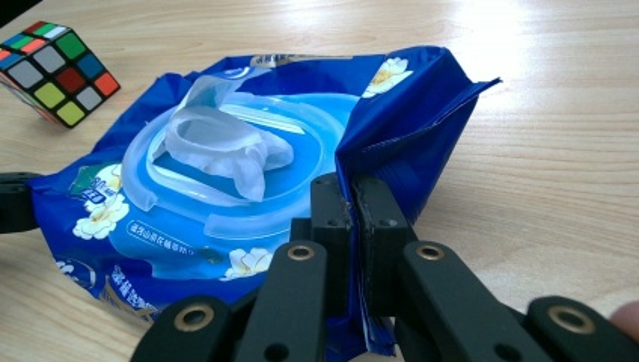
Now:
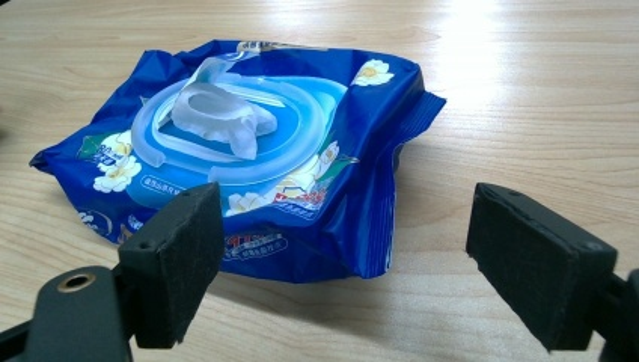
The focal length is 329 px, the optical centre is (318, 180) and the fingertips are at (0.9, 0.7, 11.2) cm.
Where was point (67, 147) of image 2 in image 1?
[59, 180]
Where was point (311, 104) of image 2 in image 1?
[334, 130]
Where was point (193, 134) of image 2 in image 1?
[193, 168]
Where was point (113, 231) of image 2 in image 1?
[97, 284]
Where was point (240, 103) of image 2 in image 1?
[246, 129]
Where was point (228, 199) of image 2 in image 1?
[229, 256]
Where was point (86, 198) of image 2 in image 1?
[65, 244]
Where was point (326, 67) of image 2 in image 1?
[350, 79]
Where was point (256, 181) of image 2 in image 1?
[265, 235]
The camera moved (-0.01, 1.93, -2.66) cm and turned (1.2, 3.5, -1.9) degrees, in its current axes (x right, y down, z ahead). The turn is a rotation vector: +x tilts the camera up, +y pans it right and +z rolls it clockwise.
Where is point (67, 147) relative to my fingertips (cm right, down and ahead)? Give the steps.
Match in image 1: (59, 180)
Lens distortion: small
Without the rotation = (59, 180) rotated by (-1.2, -3.5, 1.9) degrees = (25, 178)
Parallax in x = 25 − 67 = -42 px
Pixels from centre = 25 − 318 = -293 px
Depth = (focal length × move right − pixels from centre × move ahead) / parallax = (329 × (-0.01) − (-293) × (-2.66)) / (-42) = (-3.29 − 779.38) / (-42) = -782.67 / (-42) = 18.6 cm
Right of the camera ≈ -14.4 cm
Down from the camera ≈ -1.9 cm
From the fingertips = (right, down, depth) − fingertips = (-14.4, -1.9, 18.6) − (0.9, 0.7, 11.2) = (-15.3, -2.6, 7.4) cm
If I closed now, would that point be between the fingertips? no
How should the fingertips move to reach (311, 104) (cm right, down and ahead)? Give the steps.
Match in image 1: (334, 130)
Lens distortion: small
Without the rotation = (334, 130) rotated by (-1.2, -3.5, 1.9) degrees = (315, 137)
Parallax in y = 137 − 104 = 33 px
Pixels from centre = 137 − 180 = -43 px
Depth = (focal length × move down − pixels from centre × move ahead) / parallax = (329 × 1.93 − (-43) × (-2.66)) / 33 = (634.97 − 114.38) / 33 = 520.59 / 33 = 15.8 cm
Right of the camera = (x − centre x) × depth / focal length = (311 − 318) × 15.8 / 329 = -0.3 cm
Down from the camera = (y − centre y) × depth / focal length = (104 − 180) × 15.8 / 329 = -3.6 cm
From the fingertips = (right, down, depth) − fingertips = (-0.3, -3.6, 15.8) − (0.9, 0.7, 11.2) = (-1.2, -4.3, 4.6) cm
If I closed now, would that point be between the fingertips? no
